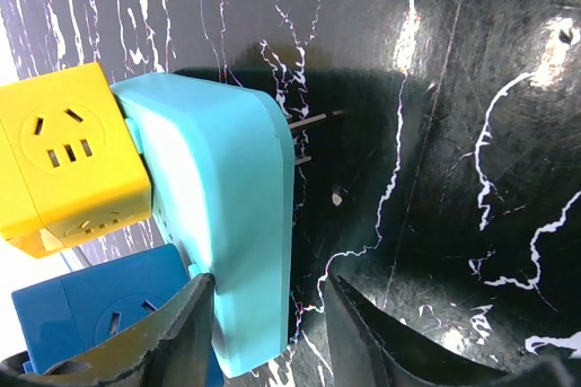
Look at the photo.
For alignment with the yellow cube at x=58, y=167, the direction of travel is left.
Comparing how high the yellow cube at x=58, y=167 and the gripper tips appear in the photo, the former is higher.
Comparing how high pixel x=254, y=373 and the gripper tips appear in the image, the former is lower.
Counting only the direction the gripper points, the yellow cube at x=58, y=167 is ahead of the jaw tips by 43 millimeters.
